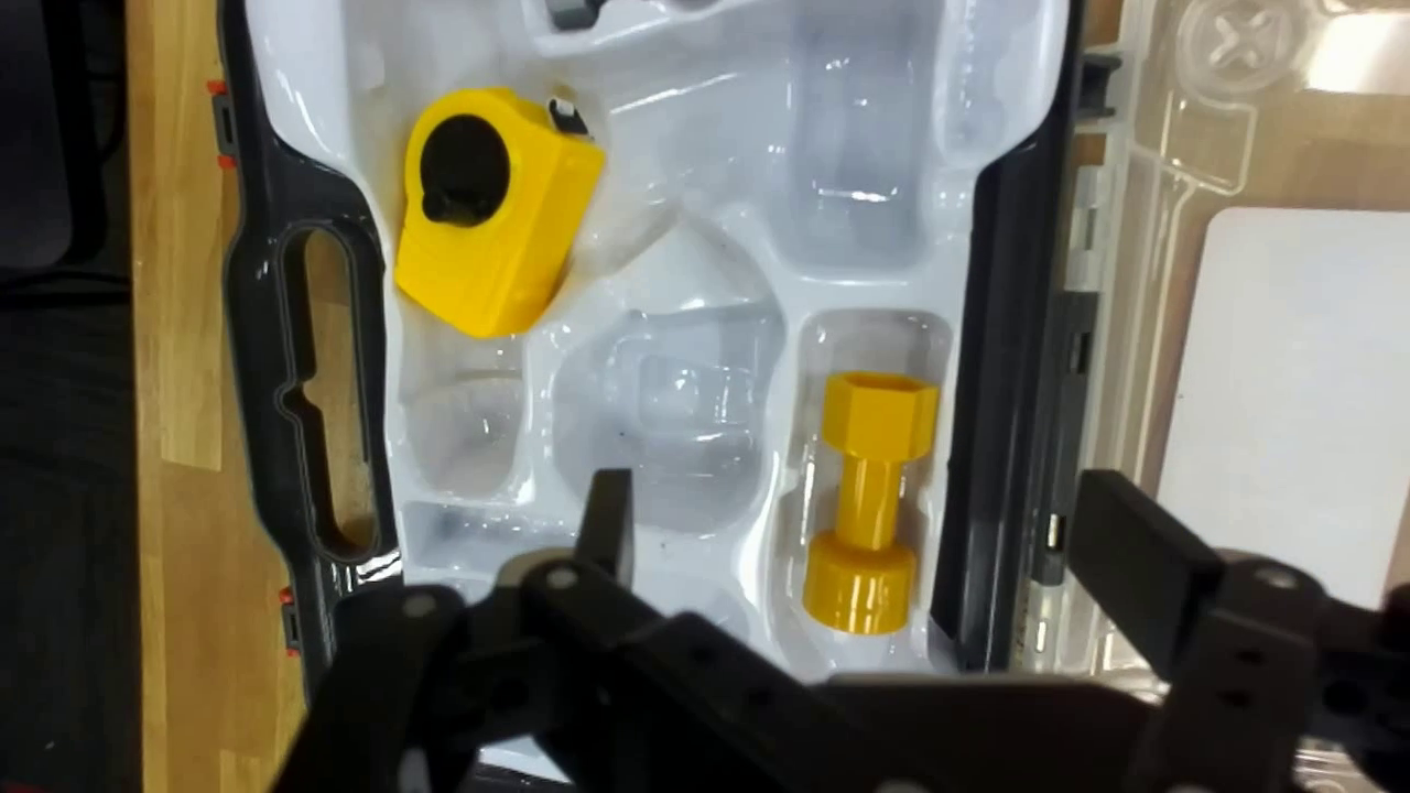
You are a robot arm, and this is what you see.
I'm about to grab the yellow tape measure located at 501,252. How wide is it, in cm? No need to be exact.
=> 5
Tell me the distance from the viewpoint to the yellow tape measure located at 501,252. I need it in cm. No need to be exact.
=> 21
